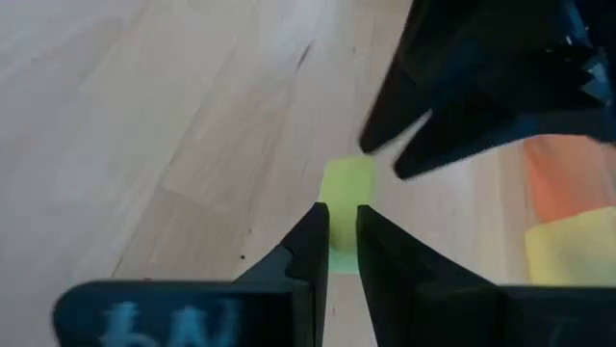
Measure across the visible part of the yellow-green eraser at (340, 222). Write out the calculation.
Actual size ≈ 4.4 cm
Edge pixels: (332, 272), (351, 156)
Apparent size = √((351 − 332)² + (272 − 156)²) = 118 px
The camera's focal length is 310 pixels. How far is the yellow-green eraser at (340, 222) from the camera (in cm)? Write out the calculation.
Distance from the camera = focal length × actual size / apparent size = 310 × 4.4 / 118 = 11.6 cm
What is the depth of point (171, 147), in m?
0.144
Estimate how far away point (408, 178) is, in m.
0.142
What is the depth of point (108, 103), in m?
0.134
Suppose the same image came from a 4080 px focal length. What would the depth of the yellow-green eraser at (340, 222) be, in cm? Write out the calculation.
Distance from the camera = focal length × actual size / apparent size = 4080 × 4.4 / 118 = 152.1 cm
